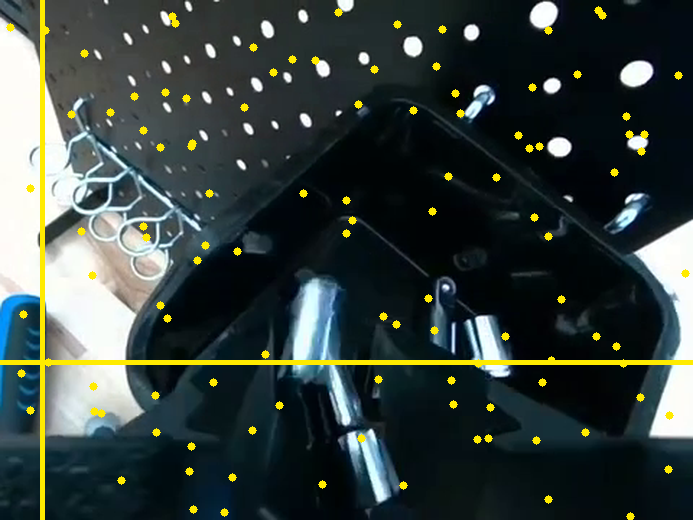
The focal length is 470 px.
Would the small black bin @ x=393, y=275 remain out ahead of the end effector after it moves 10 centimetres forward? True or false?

False

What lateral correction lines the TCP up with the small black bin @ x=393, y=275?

Right 2.8 centimetres

